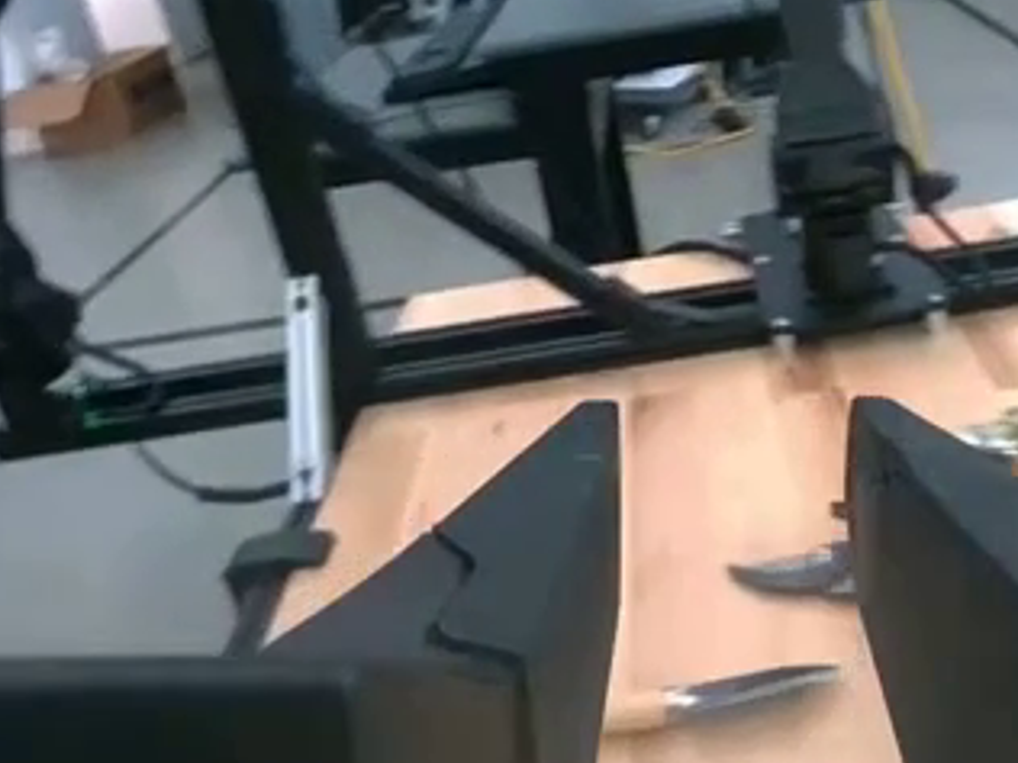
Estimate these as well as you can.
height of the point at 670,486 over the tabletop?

Its height is 0.0 inches.

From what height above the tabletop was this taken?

It's 14.8 inches up.

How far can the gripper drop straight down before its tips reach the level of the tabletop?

The drop is 12.3 inches.

